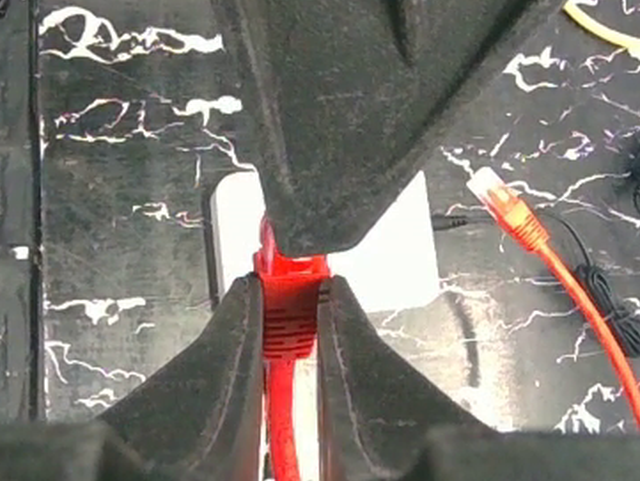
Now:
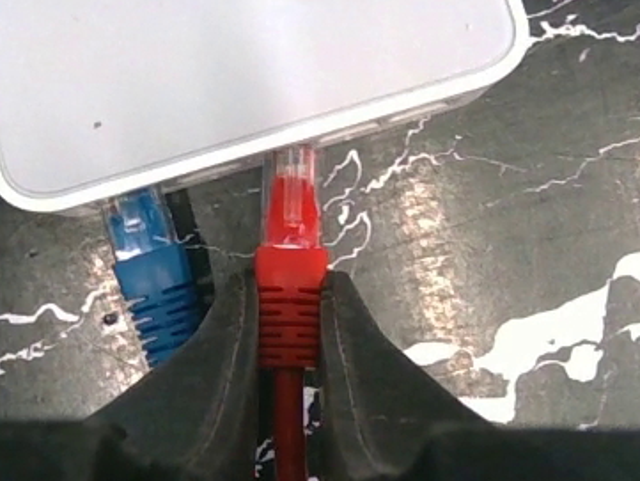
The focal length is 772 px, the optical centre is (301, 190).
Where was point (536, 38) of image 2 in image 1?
[440, 290]
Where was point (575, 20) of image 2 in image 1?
[456, 285]
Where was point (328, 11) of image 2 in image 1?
[370, 272]
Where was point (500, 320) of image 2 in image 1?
hidden
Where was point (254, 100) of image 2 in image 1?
hidden
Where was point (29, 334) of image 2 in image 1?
hidden
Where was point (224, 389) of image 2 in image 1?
on the gripper
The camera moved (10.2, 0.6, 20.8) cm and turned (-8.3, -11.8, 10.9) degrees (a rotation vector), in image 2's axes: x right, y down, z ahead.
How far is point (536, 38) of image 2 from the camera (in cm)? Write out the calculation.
Same point in image 1: (440, 290)
Lens distortion: small
Corrected for the turn = (440, 290) rotated by (8.3, 11.8, -10.9) degrees = (618, 135)
Disparity in y = 135 - 38 = 97 px
Pixels from centre = 135 - 190 = -55 px
Depth = (focal length × move down - pixels from centre × move ahead) / disparity = (772 × 0.6 - (-55) × 20.8) / 97 = (463.2 - (-1144)) / 97 = 1607.2 / 97 = 16.6 cm
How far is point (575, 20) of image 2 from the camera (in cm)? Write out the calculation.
Same point in image 1: (456, 285)
Lens distortion: small
Corrected for the turn = (456, 285) rotated by (8.3, 11.8, -10.9) degrees = (635, 127)
Disparity in y = 127 - 20 = 107 px
Pixels from centre = 127 - 190 = -63 px
Depth = (focal length × move down - pixels from centre × move ahead) / disparity = (772 × 0.6 - (-63) × 20.8) / 107 = (463.2 - (-1310.4)) / 107 = 1773.6 / 107 = 16.6 cm
